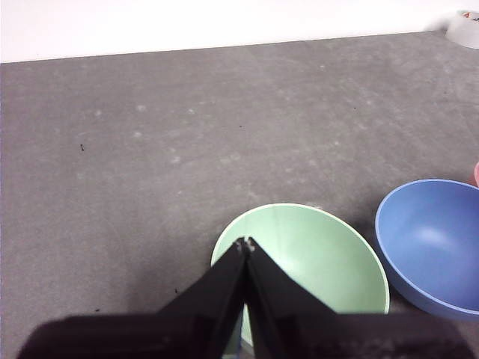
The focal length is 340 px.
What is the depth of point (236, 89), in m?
0.66
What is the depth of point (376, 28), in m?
0.91
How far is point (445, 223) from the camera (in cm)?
40.9
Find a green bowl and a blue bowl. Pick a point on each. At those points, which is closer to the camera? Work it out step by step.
Green bowl: pixel (319, 250), depth ≈ 35.4 cm
Blue bowl: pixel (428, 217), depth ≈ 41.4 cm
Depths: 35.4 < 41.4
Closer: green bowl
